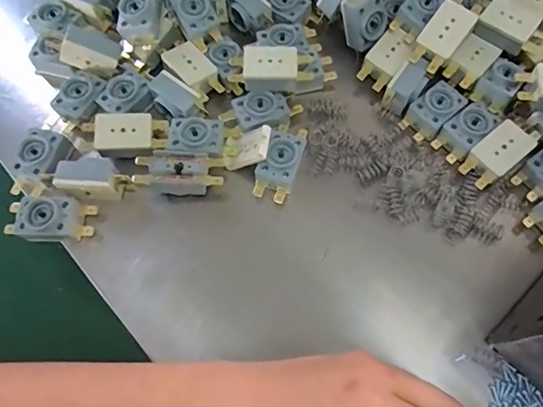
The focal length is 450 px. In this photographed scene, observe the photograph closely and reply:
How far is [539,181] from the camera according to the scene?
297 mm

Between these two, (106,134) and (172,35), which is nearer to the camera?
(106,134)

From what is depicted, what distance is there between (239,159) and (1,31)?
60.3 centimetres

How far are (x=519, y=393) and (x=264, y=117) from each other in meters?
0.238

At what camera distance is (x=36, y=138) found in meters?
0.316

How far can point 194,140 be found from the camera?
31.2 cm

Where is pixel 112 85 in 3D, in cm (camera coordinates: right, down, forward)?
(-11.5, -8.6, 33.1)

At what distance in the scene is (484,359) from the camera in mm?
268

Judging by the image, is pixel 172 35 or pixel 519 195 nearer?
pixel 519 195

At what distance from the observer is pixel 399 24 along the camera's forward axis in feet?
1.087

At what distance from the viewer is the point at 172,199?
319 millimetres

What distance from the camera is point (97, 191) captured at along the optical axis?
0.308m

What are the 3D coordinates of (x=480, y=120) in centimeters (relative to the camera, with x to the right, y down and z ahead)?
(14.7, -5.9, 31.0)

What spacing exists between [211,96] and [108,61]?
0.078 m

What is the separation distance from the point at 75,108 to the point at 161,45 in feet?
0.262

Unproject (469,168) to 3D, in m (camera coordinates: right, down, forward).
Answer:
(0.137, -0.024, 0.307)

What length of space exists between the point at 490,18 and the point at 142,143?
0.868ft

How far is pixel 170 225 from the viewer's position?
1.020 ft

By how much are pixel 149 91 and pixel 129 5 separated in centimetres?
6.2

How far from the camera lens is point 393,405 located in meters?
0.189
